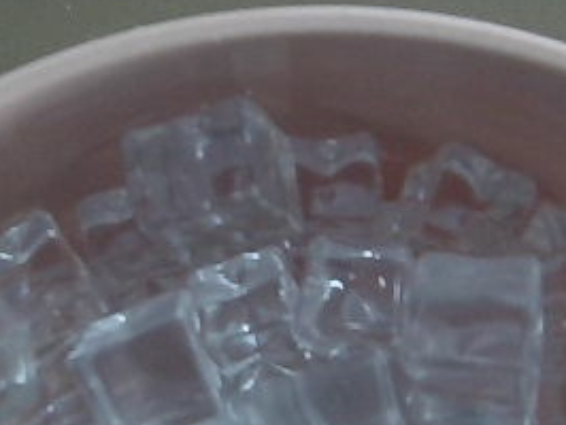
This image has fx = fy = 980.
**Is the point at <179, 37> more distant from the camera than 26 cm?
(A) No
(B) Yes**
(A) No

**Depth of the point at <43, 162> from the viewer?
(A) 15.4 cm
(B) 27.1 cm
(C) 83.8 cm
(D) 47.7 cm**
(A) 15.4 cm

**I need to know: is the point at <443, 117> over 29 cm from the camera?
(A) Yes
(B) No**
(B) No

